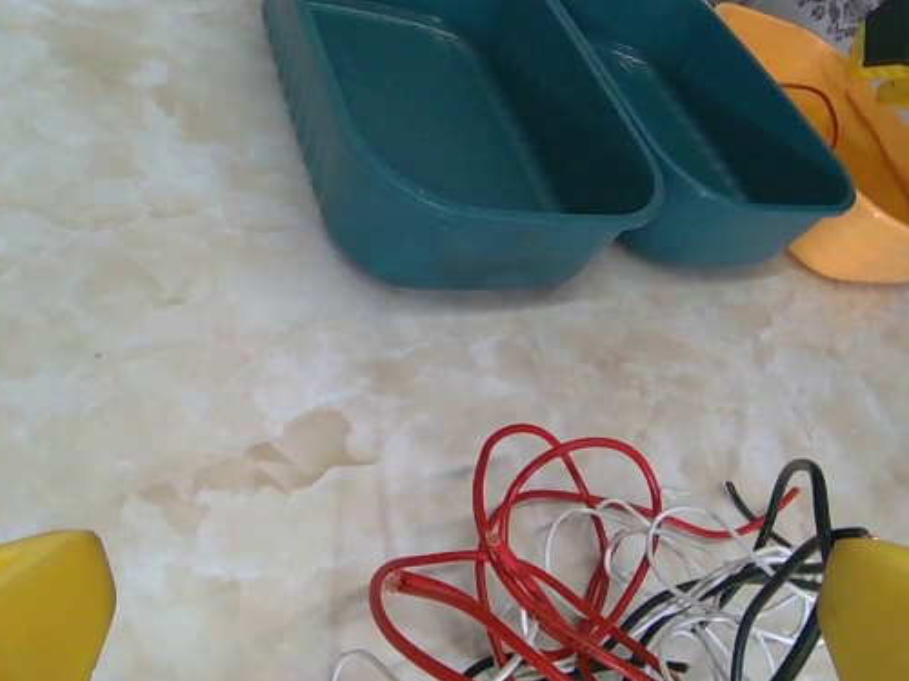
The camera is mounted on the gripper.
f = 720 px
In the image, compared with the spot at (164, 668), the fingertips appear higher.
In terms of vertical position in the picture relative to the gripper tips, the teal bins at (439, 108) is further up.
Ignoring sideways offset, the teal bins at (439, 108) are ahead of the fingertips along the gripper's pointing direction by 0.352 meters.
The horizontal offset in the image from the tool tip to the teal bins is 0.016 meters to the left.
